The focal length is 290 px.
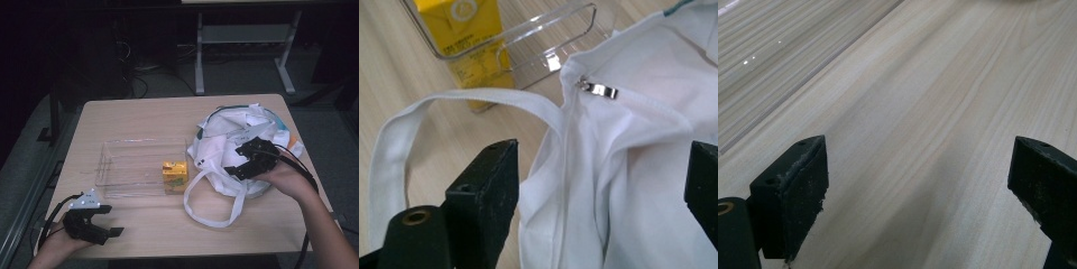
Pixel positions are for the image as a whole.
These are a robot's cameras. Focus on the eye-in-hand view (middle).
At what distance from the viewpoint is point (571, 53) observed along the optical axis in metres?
0.27

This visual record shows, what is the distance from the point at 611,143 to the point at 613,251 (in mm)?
75

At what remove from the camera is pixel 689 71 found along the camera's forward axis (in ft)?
0.72

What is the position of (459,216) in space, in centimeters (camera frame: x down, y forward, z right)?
(1.9, 7.0, -1.8)

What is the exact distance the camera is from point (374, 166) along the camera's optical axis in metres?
0.21

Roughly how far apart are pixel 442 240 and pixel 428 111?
0.683 feet

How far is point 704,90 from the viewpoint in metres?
0.20

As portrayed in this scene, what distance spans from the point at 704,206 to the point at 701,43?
0.591 ft

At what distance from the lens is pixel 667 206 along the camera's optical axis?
0.20 meters

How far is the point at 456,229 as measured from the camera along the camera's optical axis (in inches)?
2.79

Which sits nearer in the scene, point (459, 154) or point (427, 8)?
point (427, 8)

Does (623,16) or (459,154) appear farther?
(623,16)

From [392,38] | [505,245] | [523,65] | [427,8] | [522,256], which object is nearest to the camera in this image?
[427,8]

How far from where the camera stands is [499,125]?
24.4cm

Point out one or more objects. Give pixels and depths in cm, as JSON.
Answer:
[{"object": "white fabric", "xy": [626, 163], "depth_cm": 20.3}]

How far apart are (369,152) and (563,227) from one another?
163mm

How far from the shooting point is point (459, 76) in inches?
7.97

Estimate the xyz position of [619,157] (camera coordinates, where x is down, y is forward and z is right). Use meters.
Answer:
(0.015, 0.192, 0.056)
